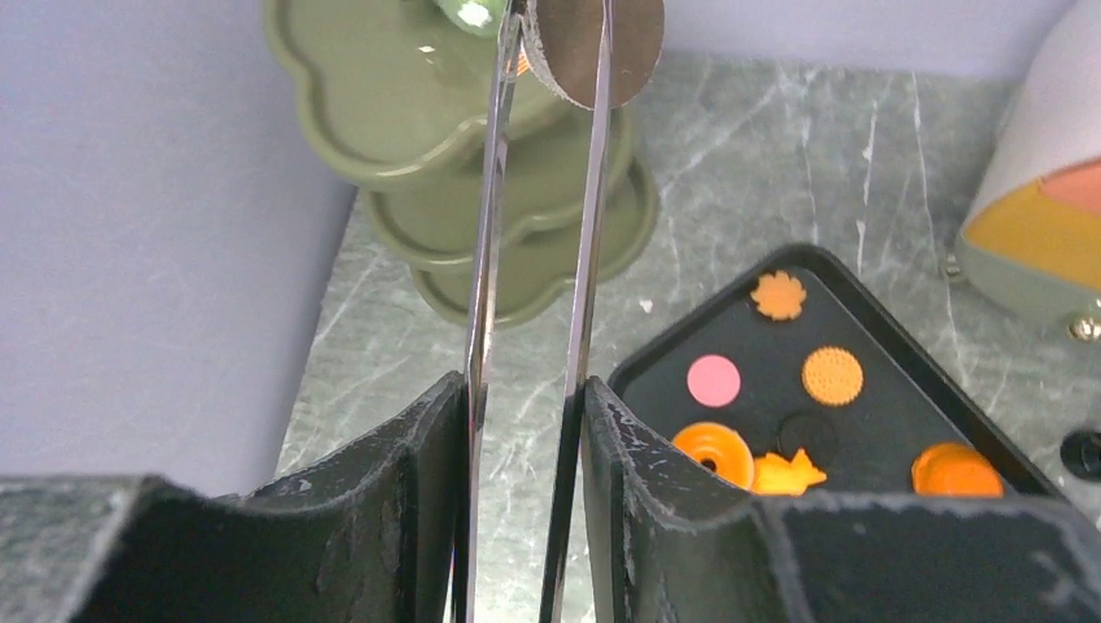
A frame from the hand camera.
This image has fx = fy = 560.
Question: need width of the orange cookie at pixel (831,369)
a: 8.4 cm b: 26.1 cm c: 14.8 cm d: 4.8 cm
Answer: d: 4.8 cm

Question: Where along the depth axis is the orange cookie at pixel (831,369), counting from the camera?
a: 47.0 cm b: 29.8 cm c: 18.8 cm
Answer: a: 47.0 cm

